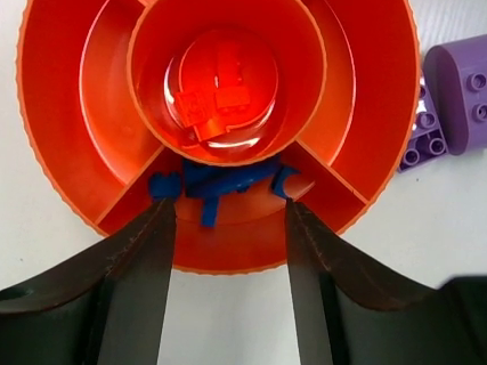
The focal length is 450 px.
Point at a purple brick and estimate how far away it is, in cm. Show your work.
Pixel: (471, 95)
Edges: (463, 40), (486, 147)
Size in pixels = sqrt((486 - 463)^2 + (147 - 40)^2) = 109 px
Physical size ≈ 5.9 cm
Distance = focal length * physical size / size in pixels = 450 * 5.9 / 109 = 24.4 cm
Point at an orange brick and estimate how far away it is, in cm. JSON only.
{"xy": [221, 100], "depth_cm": 20.8}
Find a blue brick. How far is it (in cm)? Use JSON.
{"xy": [216, 186], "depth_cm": 19.9}
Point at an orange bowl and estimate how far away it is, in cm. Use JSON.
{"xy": [50, 54], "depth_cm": 17.4}
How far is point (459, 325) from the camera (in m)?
0.037
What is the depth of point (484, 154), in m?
0.273
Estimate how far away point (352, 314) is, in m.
0.060
